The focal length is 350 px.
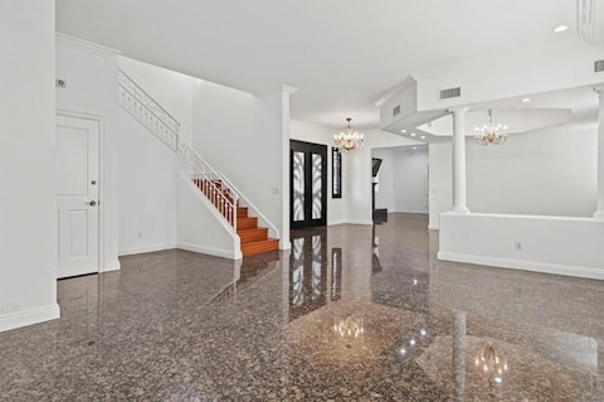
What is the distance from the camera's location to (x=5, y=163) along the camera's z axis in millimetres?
2877

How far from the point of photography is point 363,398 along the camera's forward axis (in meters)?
2.09

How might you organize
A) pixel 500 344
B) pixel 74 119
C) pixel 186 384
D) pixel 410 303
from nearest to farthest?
pixel 186 384, pixel 500 344, pixel 410 303, pixel 74 119

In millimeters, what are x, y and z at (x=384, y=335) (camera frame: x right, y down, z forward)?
(664, 1088, 2960)

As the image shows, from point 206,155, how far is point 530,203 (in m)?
8.60

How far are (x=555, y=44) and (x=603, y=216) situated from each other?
2.35 m

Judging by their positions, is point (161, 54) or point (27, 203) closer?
point (27, 203)

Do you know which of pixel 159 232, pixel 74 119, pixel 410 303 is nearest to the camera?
pixel 410 303

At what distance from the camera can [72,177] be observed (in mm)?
4694

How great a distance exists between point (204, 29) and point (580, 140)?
9611mm

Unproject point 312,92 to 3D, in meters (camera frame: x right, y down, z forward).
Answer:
(0.21, -2.22, 7.16)

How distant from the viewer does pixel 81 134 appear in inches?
187

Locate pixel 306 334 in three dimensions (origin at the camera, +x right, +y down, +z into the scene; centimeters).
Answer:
(3, 109, 298)

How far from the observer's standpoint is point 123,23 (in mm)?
4019

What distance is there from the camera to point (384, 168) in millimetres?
15855

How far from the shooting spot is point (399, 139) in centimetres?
1092

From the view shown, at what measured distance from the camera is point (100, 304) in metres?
3.68

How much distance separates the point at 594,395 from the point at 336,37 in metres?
4.17

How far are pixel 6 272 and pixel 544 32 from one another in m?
6.17

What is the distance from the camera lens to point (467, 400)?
6.89 ft

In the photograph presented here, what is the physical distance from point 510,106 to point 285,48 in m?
3.78

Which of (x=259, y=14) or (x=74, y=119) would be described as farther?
(x=74, y=119)

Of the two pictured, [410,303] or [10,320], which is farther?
[410,303]
